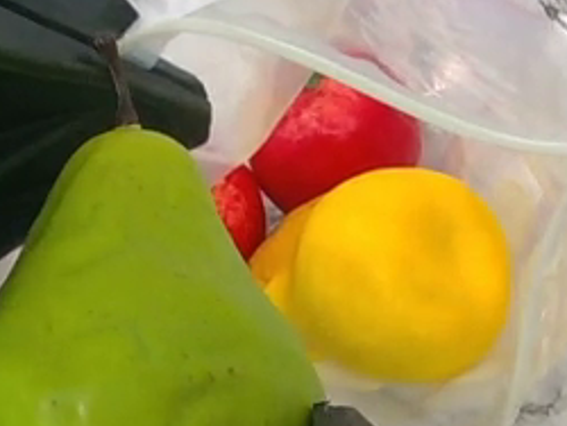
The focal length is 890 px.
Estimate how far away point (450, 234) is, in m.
0.271
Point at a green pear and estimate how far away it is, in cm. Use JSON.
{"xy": [130, 390], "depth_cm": 12.8}
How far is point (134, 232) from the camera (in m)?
0.150
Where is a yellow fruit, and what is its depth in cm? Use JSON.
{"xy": [398, 288], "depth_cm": 26.4}
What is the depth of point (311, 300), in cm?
27.4
